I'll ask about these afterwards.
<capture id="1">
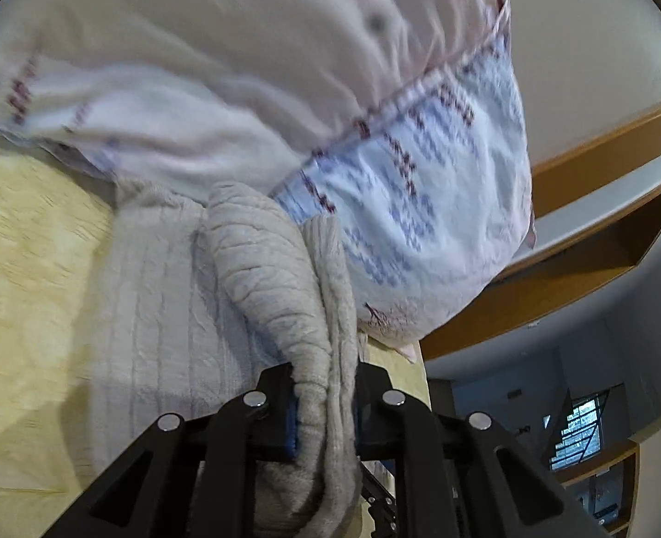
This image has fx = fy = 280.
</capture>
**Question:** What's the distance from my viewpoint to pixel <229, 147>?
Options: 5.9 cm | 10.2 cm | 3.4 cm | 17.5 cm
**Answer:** 17.5 cm

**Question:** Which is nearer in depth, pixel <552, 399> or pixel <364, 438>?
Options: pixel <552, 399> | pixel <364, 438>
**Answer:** pixel <364, 438>

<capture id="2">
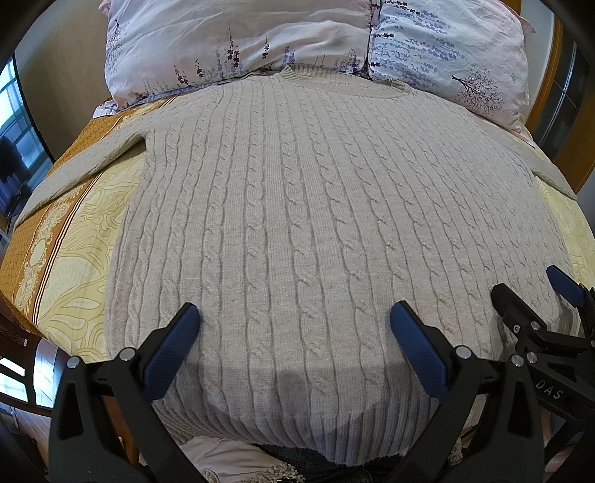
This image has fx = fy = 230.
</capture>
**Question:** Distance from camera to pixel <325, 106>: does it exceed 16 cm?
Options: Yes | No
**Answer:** Yes

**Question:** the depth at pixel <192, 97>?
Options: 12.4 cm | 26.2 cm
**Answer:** 26.2 cm

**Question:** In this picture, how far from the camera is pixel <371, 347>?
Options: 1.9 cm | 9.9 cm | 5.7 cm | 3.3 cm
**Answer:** 9.9 cm

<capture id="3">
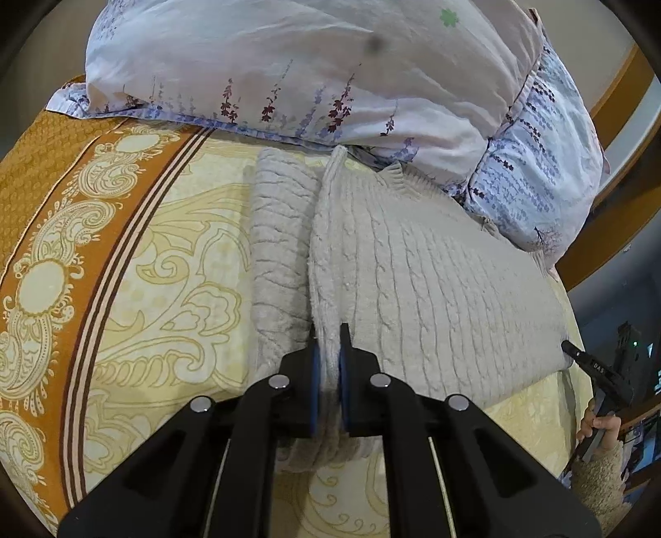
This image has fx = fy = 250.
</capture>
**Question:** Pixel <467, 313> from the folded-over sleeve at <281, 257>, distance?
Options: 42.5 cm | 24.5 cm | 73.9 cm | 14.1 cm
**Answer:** 14.1 cm

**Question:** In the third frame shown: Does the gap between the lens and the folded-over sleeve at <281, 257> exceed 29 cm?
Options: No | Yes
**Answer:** No

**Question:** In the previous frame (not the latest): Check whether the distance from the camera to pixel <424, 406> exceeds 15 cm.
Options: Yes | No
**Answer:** No

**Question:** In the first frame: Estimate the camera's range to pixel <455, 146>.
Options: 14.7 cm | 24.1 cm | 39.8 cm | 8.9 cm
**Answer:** 24.1 cm

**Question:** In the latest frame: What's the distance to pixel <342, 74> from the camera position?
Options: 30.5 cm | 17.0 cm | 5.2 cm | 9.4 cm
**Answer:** 17.0 cm

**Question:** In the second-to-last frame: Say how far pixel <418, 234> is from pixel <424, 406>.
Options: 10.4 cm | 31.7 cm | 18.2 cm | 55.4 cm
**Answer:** 10.4 cm

